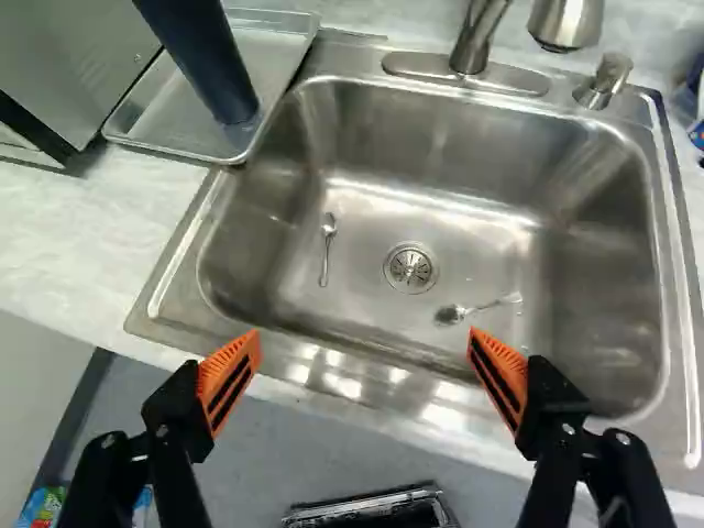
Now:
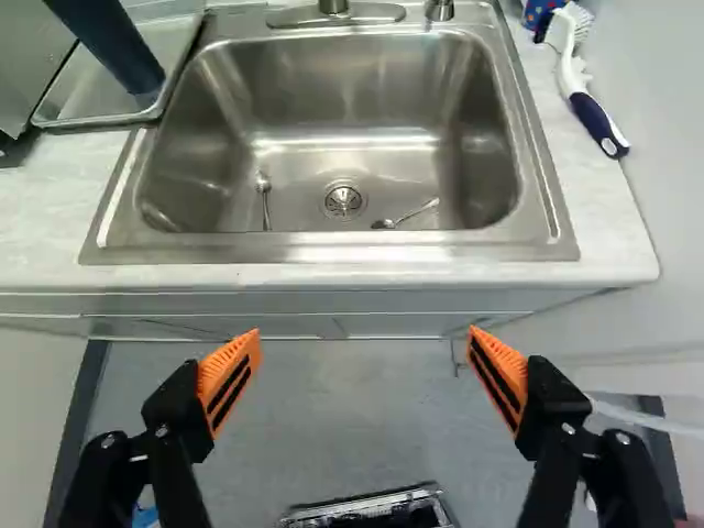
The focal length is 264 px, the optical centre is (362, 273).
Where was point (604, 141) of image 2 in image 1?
out of view
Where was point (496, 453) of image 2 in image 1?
out of view
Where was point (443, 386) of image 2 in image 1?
hidden
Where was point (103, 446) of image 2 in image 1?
on the gripper
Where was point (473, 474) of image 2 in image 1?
out of view
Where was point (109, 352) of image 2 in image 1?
hidden
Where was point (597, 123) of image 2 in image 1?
out of view
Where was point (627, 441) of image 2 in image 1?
on the gripper
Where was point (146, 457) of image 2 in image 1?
on the gripper
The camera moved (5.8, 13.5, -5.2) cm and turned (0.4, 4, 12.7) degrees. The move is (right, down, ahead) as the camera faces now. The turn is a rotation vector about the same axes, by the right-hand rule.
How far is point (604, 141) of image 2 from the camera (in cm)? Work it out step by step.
Same point in image 1: out of view, so can't triangulate
Depth by eye ≈ 35.0 cm
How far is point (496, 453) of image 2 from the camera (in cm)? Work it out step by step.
Same point in image 1: out of view, so can't triangulate
Depth by eye ≈ 98.2 cm
